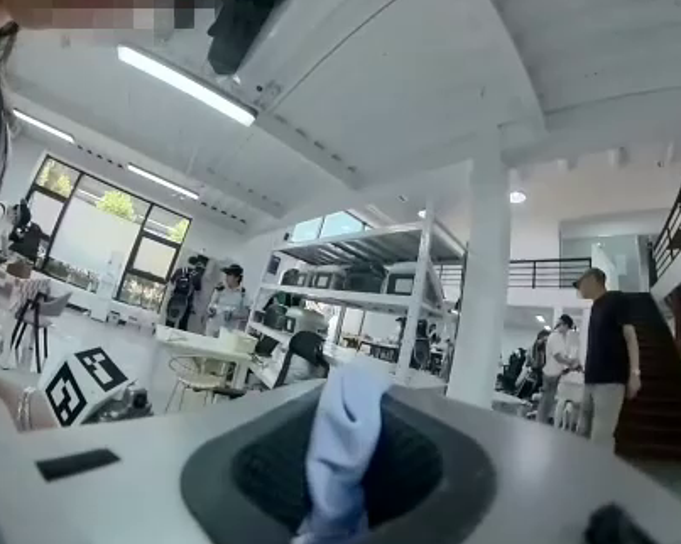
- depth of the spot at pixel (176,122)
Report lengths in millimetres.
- 2457 millimetres.
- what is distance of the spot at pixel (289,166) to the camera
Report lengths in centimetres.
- About 303.3 centimetres from the camera.
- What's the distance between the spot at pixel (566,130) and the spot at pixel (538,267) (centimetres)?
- About 593.3 centimetres, straight-line.
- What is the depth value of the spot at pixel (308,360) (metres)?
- Close to 1.569 metres.
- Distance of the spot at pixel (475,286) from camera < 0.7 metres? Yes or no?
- No
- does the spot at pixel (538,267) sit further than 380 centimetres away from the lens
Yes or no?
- Yes
